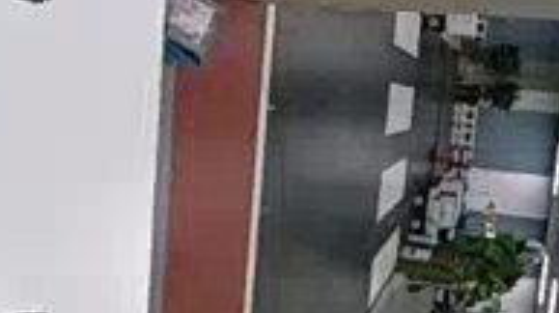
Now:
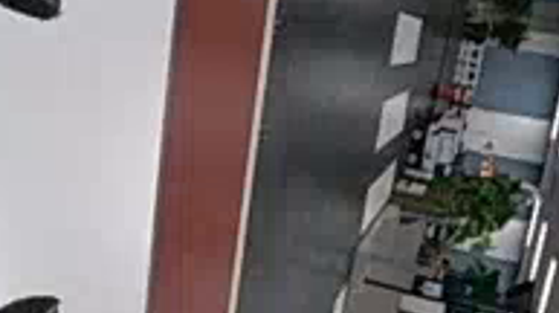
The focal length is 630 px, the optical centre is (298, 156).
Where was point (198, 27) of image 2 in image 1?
[193, 121]
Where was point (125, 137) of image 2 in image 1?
out of view
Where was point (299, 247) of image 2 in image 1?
out of view
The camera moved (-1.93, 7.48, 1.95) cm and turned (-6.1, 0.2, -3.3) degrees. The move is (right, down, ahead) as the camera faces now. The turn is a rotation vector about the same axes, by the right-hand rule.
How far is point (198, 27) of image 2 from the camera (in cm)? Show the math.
In image 1: (193, 121)
Lens distortion: small
Corrected for the turn = (193, 121) rotated by (6.1, -0.2, 3.3) degrees = (194, 47)
Parallax in y = 47 - 27 = 20 px
Pixels from centre = 47 - 156 = -109 px
Depth = (focal length × move down - pixels from centre × move ahead) / parallax = (630 × 7.48 - (-109) × 1.95) / 20 = (4712.4 - (-212.55)) / 20 = 4924.95 / 20 = 246.2 cm
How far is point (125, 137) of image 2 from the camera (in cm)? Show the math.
In image 1: out of view, so can't triangulate
Depth by eye ≈ 44.0 cm
